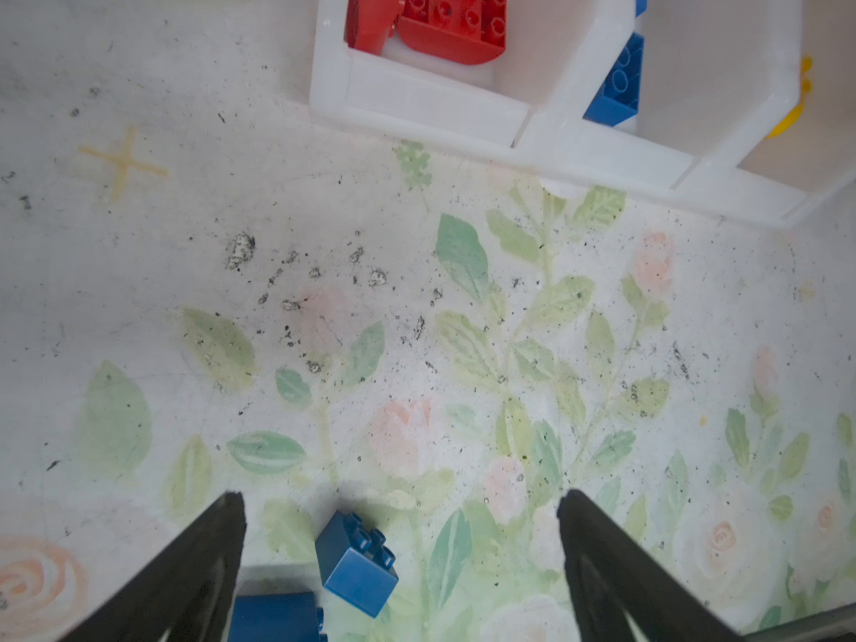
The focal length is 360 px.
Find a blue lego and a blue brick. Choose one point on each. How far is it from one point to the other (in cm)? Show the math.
Blue lego: pixel (354, 556), depth ≈ 16.4 cm
Blue brick: pixel (614, 105), depth ≈ 22.5 cm
Gap across the image ≈ 27.2 cm
Depth gap = 22.5 - 16.4 = 6.1 cm
Straight-line distance = √(gap across the image² + depth gap²) = √(27.2² + 6.1²) = 27.9 cm
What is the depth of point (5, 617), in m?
0.149
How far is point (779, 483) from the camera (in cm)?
32.1
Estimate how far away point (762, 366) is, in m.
0.314
